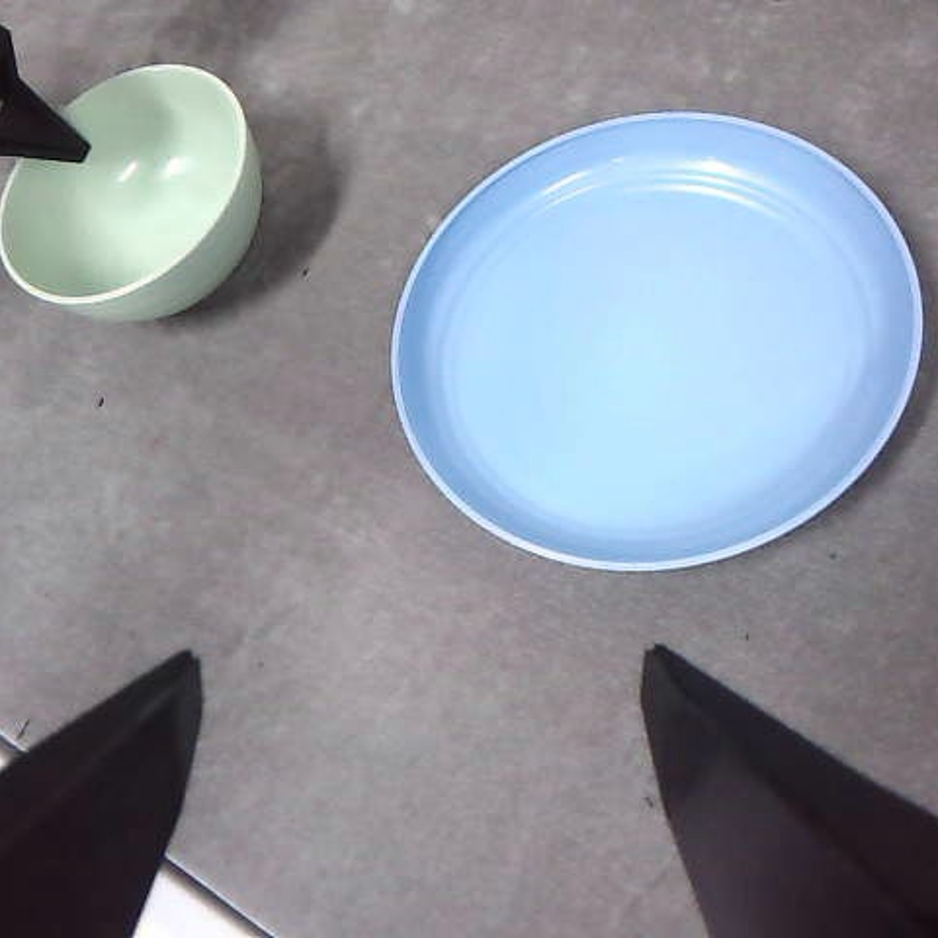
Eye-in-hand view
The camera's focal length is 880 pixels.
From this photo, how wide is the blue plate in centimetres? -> 20.0 centimetres
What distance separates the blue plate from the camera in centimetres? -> 36.3 centimetres
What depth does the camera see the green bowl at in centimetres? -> 47.1 centimetres
